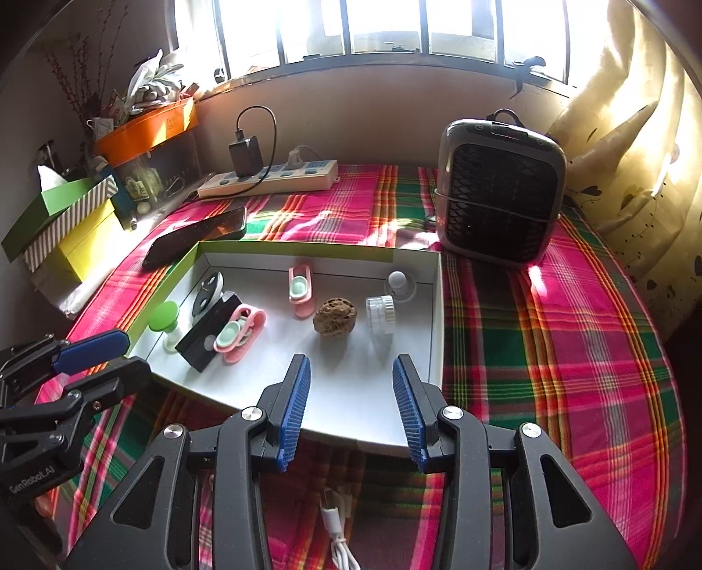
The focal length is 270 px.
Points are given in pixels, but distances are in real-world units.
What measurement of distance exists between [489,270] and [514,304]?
1.82 inches

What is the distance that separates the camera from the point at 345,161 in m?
0.497

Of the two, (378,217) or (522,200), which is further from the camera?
(378,217)

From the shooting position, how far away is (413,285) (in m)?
0.206

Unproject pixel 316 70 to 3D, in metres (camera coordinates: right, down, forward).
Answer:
(-0.063, -0.421, 0.378)

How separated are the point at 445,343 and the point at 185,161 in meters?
0.652

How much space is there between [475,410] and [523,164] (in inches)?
7.31

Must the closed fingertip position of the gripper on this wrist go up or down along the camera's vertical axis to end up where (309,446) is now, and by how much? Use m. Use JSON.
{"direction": "down", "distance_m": 0.056}

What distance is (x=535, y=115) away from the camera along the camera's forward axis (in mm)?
316

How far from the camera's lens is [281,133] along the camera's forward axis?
0.484 m

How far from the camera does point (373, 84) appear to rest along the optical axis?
378 mm

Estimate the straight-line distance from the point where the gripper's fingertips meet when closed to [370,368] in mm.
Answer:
52

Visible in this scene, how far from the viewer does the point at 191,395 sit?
0.147 metres

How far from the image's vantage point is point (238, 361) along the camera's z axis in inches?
7.39

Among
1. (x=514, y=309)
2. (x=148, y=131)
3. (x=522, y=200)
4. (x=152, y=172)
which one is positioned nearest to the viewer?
(x=522, y=200)

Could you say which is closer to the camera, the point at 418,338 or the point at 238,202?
the point at 418,338

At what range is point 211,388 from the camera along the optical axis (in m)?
0.173

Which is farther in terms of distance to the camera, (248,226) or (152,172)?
(152,172)

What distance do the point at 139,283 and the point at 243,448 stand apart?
330mm

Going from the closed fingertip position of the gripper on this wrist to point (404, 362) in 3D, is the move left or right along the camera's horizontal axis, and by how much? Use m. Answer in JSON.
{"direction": "right", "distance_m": 0.022}

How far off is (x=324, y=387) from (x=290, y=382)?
8.0 centimetres

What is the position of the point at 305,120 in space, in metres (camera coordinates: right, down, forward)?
(-0.090, -0.347, 0.456)

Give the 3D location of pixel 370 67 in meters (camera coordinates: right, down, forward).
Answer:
(0.036, -0.405, 0.355)

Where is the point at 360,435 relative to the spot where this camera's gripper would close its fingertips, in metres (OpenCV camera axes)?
(0.005, 0.048, 0.016)

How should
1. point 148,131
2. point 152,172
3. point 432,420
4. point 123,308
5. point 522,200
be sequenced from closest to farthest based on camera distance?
point 432,420, point 522,200, point 123,308, point 148,131, point 152,172

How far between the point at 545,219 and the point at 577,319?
0.099m

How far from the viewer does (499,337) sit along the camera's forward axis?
0.185 metres
